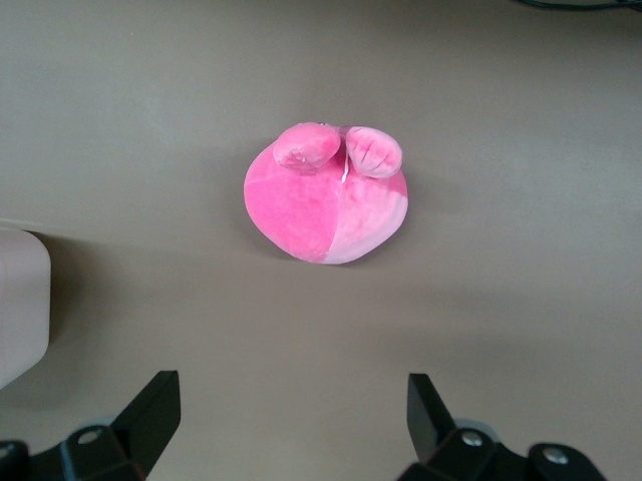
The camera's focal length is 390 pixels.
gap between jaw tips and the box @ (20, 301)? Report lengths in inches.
17.6 inches
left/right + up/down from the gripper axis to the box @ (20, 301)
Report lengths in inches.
left by 13.4 inches, down by 1.7 inches
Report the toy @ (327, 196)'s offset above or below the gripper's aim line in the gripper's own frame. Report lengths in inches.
up by 3.1 inches
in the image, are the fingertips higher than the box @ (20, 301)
no
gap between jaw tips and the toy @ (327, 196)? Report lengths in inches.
9.1 inches
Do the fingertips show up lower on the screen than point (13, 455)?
no
